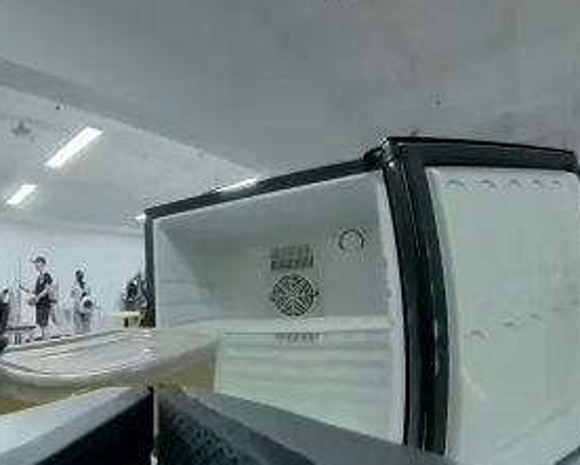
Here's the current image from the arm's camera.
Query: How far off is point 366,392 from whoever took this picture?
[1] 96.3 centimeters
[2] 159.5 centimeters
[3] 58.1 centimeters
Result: 3
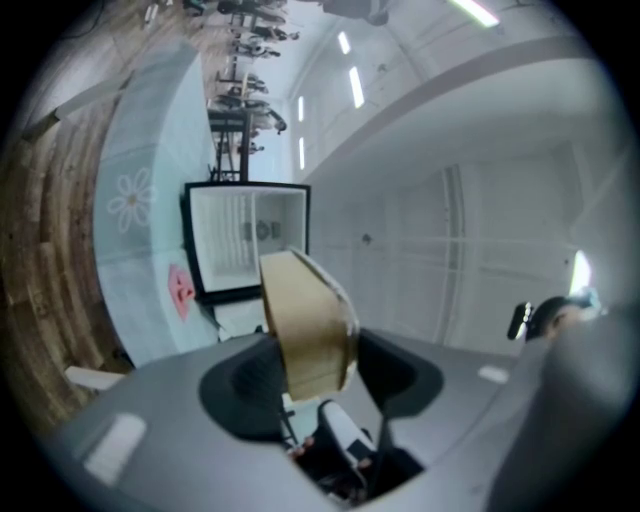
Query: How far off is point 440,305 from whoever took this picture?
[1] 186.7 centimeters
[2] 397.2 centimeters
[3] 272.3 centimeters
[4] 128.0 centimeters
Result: 1
